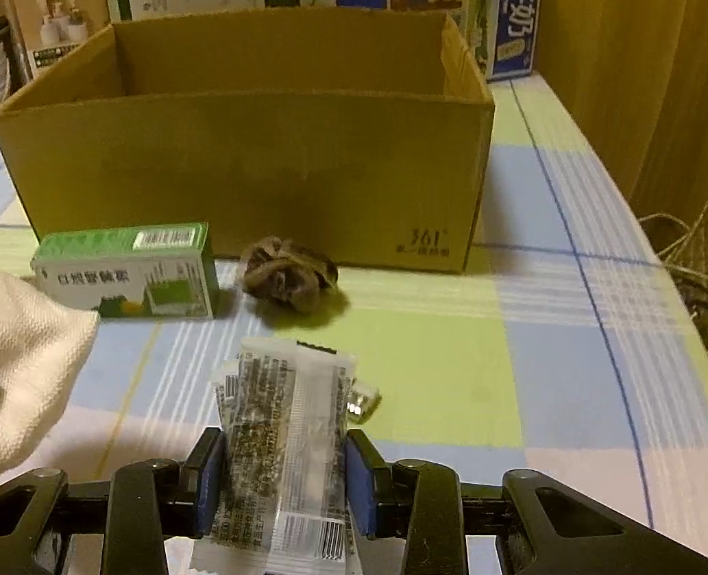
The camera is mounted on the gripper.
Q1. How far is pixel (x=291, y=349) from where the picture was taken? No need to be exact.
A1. 153 mm

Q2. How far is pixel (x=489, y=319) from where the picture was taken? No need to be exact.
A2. 332 mm

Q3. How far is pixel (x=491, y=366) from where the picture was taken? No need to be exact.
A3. 302 mm

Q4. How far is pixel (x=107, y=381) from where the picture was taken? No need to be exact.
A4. 279 mm

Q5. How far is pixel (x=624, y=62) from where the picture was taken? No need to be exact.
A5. 694 mm

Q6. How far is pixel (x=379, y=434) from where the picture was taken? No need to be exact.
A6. 265 mm

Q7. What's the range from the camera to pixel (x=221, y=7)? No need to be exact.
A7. 468 mm

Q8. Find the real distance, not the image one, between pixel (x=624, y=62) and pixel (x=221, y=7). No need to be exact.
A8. 626 mm

